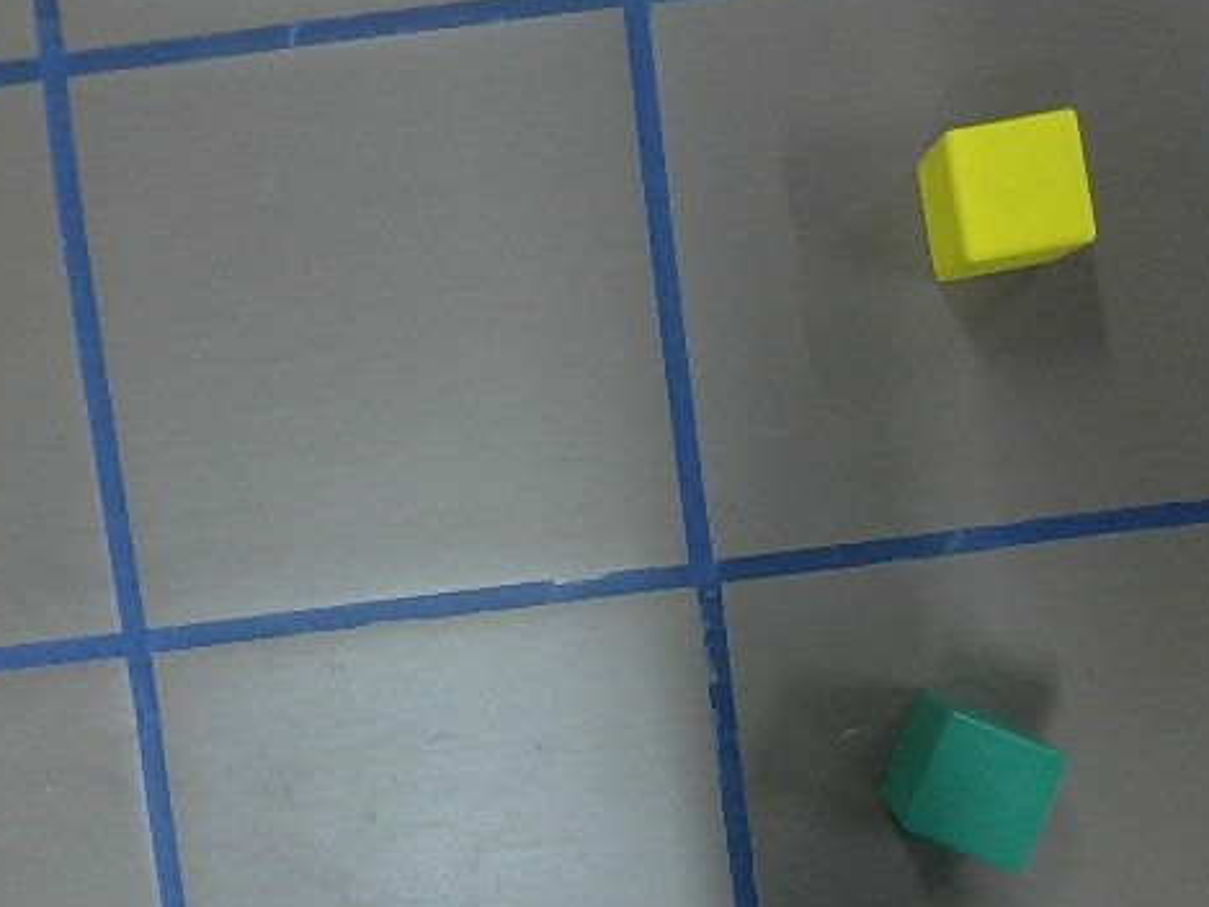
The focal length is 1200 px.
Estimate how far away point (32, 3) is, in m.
0.488
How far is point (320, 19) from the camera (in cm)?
48.8
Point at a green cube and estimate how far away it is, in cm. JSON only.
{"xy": [975, 782], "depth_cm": 45.1}
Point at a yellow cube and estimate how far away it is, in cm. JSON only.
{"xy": [1006, 191], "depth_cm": 44.3}
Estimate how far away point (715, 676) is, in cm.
50.2
